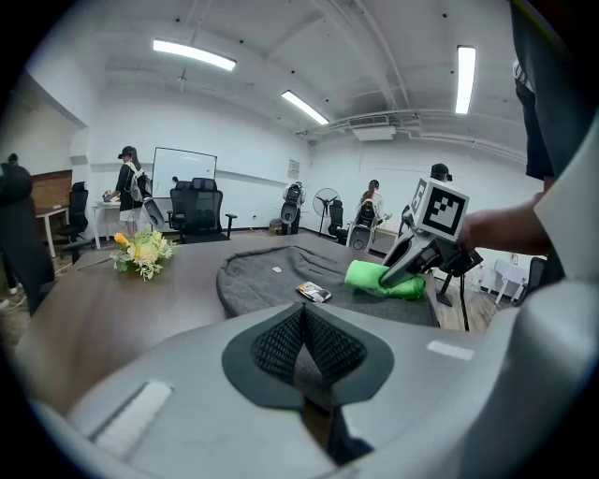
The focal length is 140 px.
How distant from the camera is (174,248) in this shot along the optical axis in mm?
423

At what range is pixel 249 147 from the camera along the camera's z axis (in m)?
2.932

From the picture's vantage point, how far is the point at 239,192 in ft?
10.361

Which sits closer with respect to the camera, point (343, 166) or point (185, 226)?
point (185, 226)

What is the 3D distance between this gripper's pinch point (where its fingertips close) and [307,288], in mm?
188

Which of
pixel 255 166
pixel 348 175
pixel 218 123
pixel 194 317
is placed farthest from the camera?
pixel 348 175

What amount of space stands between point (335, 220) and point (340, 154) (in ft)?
6.983

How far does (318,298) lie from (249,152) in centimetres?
367.8

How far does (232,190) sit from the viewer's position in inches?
119.40

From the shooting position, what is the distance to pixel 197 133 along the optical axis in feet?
6.766

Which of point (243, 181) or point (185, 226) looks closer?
point (185, 226)

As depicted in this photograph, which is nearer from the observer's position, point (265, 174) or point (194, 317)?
point (194, 317)

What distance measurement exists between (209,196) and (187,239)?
60.0 centimetres

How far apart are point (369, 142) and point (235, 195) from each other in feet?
12.113

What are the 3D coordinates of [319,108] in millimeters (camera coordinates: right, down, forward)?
(431, -3025, 2646)

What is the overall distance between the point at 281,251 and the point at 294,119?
13.488 feet

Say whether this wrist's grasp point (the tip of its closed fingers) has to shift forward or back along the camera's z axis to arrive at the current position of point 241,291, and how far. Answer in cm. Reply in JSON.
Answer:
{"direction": "forward", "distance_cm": 11.8}

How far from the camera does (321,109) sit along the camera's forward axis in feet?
8.894

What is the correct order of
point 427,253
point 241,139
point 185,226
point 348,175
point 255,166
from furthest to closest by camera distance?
point 348,175, point 255,166, point 241,139, point 185,226, point 427,253

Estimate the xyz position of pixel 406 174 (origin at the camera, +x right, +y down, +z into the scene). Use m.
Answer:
(2.398, -1.402, 2.633)

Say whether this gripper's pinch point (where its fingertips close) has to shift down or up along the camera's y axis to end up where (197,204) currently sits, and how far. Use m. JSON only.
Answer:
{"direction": "up", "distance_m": 0.438}

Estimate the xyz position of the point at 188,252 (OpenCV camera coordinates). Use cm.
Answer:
(-40.5, 5.9, 42.7)

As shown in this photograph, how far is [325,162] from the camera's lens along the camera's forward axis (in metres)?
4.100

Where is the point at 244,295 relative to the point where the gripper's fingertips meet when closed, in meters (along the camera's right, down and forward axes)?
(-0.103, 0.046, 0.107)

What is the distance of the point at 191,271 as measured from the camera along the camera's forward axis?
1.069 feet

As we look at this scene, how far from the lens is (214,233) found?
1655 millimetres

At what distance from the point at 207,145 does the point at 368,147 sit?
12.563 ft
